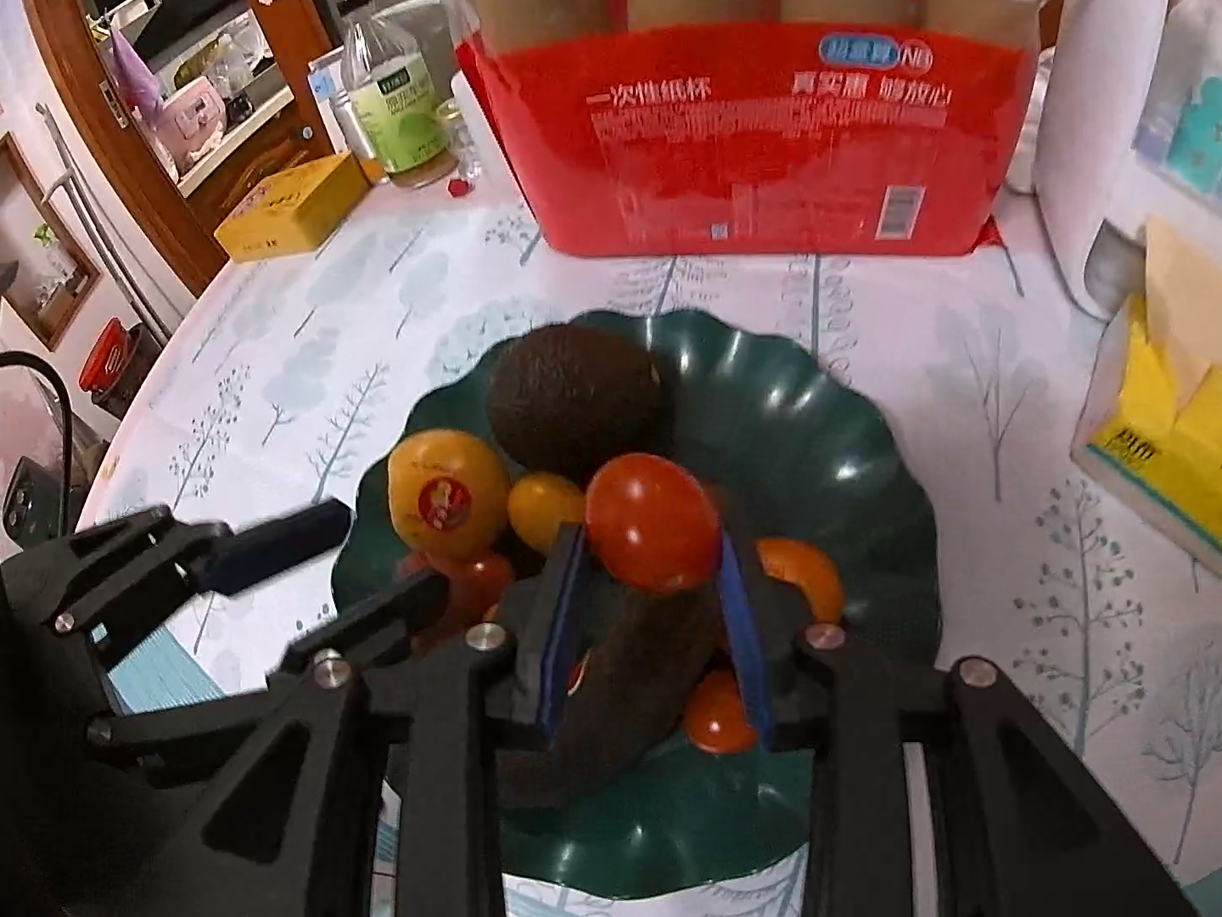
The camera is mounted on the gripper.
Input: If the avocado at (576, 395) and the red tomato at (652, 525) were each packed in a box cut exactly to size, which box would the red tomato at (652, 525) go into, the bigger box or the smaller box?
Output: the smaller box
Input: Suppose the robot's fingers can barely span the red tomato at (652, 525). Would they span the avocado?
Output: no
